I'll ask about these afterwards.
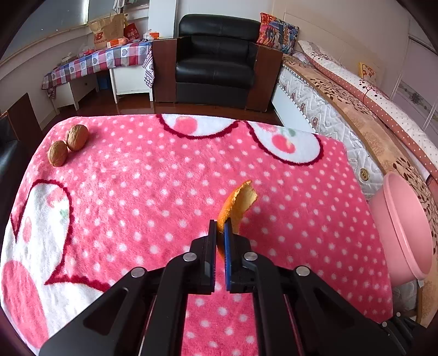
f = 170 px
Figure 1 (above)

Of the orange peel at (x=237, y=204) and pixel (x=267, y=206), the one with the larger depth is pixel (x=267, y=206).
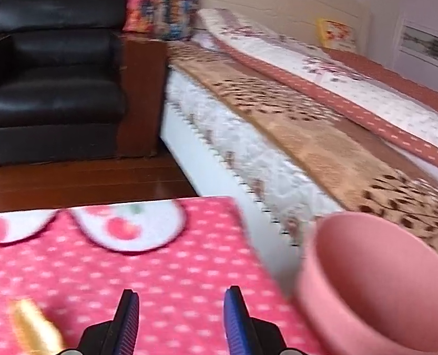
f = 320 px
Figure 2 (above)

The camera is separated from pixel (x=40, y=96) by one thousand one hundred three millimetres.
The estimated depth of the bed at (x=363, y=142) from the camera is seven hundred five millimetres.
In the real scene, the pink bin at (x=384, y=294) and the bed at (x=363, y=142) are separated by four hundred eight millimetres, point to point.
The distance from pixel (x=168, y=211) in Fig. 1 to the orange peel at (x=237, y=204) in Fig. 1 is sixty-one millimetres.
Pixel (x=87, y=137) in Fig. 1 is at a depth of one hundred seventy-six millimetres.
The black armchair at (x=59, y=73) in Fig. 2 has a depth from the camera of one thousand two hundred fifty-six millimetres.
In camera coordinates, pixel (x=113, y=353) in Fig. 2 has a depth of seventy-five millimetres.
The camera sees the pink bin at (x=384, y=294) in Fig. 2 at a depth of three hundred ninety-five millimetres.
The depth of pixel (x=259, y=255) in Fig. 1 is seventy-eight millimetres.
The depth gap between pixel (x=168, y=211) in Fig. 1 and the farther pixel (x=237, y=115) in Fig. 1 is one thousand thirty millimetres.
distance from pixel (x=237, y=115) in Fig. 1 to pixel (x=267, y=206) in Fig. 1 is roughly one thousand one hundred thirty-four millimetres
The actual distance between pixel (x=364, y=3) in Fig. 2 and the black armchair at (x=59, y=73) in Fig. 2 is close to two thousand three hundred seventy-five millimetres.
